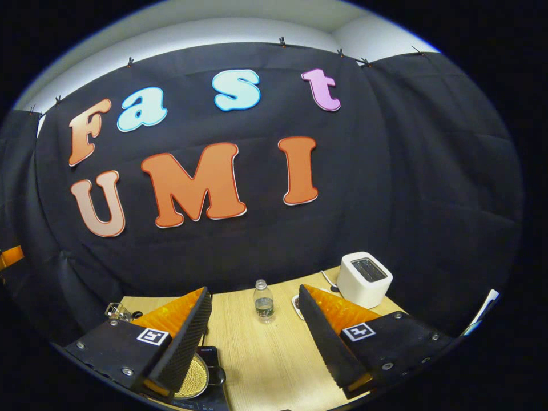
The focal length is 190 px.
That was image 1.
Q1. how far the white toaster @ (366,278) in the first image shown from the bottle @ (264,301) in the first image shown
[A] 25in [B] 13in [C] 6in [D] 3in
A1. B

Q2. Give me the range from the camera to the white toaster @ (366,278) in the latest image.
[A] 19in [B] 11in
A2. A

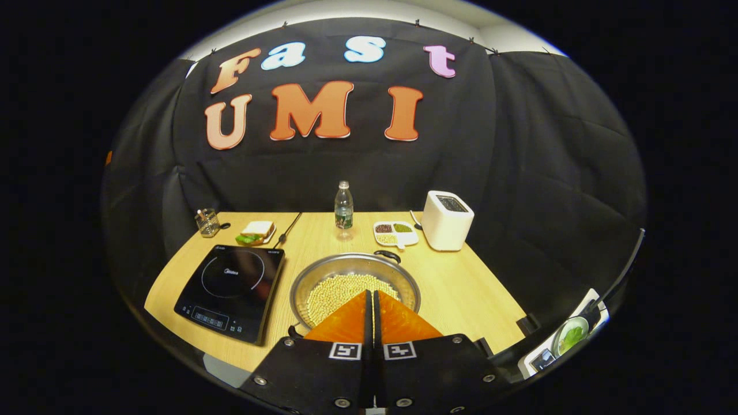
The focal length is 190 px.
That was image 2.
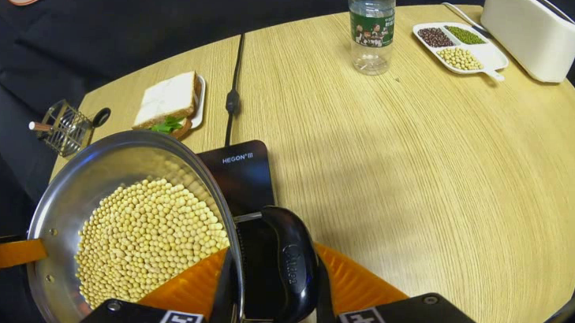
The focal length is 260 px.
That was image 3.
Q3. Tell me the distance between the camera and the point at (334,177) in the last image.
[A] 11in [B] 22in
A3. A

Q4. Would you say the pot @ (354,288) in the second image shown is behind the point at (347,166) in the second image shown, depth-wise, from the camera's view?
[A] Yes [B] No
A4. B

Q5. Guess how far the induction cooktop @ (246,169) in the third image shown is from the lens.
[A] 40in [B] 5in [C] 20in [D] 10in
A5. D

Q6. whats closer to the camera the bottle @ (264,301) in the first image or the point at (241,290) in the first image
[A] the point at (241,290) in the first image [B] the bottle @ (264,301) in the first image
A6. B

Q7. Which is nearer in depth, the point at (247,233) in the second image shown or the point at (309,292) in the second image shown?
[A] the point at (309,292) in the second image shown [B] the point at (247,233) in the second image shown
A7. A

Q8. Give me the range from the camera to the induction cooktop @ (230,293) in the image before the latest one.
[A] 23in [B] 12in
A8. B

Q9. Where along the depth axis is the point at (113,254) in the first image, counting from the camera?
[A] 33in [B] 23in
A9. B

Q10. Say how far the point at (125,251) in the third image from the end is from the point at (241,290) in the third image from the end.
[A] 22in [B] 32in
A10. A

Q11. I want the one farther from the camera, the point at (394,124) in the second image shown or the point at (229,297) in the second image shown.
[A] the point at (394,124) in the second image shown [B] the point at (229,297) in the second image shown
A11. A

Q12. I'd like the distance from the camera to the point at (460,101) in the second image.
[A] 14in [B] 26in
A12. B

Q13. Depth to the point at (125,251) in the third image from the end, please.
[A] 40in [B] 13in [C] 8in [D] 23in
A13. D

